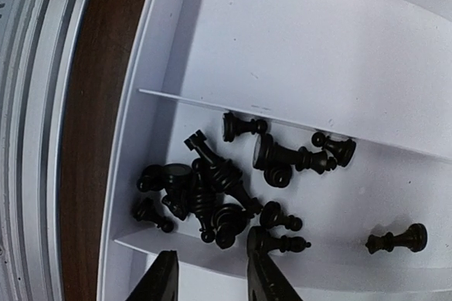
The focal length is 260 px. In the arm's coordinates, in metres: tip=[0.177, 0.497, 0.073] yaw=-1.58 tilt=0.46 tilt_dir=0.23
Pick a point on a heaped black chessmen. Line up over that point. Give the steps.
Heaped black chessmen: at (234, 126)
Going straight down, the gripper lands at: (220, 232)
Offset right in the picture ≈ 0.007 m
Offset up in the picture ≈ 0.055 m
Picture right, in the arm's axes = (cos(yaw), sin(yaw)) = (cos(-1.58), sin(-1.58)) = (-0.009, -1.000)
Picture up, in the arm's axes = (-sin(yaw), cos(yaw)) = (1.000, -0.009)
Move = offset right * picture right + offset up * picture up = 0.007 * (-0.009, -1.000) + 0.055 * (1.000, -0.009) = (0.055, -0.007) m
New position = tip + move = (0.177, 0.497) + (0.055, -0.007) = (0.232, 0.490) m
Distance to move = sqrt(0.055^2 + (-0.007)^2) = 0.055 m
Lined up before moving (within 0.02 m)? 0.055 >= 0.02, so no
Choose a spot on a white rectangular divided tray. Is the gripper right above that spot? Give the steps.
White rectangular divided tray: at (308, 37)
Going straight down, the gripper lands at: (220, 232)
Offset right in the picture ≈ 0.052 m
Offset up in the picture ≈ 0.105 m
Picture right, in the arm's axes = (cos(yaw), sin(yaw)) = (cos(-1.58), sin(-1.58)) = (-0.009, -1.000)
Picture up, in the arm's axes = (-sin(yaw), cos(yaw)) = (1.000, -0.009)
Move = offset right * picture right + offset up * picture up = 0.052 * (-0.009, -1.000) + 0.105 * (1.000, -0.009) = (0.105, -0.053) m
New position = tip + move = (0.177, 0.497) + (0.105, -0.053) = (0.282, 0.444) m
Distance to move = sqrt(0.105^2 + (-0.053)^2) = 0.118 m
Lined up (within 0.02 m)? 0.118 >= 0.02, so no
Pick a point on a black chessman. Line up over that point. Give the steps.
Black chessman: at (144, 211)
Going straight down, the gripper lands at: (220, 232)
Offset right in the picture ≈ -0.044 m
Offset up in the picture ≈ 0.008 m
Picture right, in the arm's axes = (cos(yaw), sin(yaw)) = (cos(-1.58), sin(-1.58)) = (-0.009, -1.000)
Picture up, in the arm's axes = (-sin(yaw), cos(yaw)) = (1.000, -0.009)
Move = offset right * picture right + offset up * picture up = -0.044 * (-0.009, -1.000) + 0.008 * (1.000, -0.009) = (0.008, 0.044) m
New position = tip + move = (0.177, 0.497) + (0.008, 0.044) = (0.185, 0.541) m
Distance to move = sqrt(0.008^2 + 0.044^2) = 0.045 m
Lined up before moving (within 0.02 m)? 0.045 >= 0.02, so no
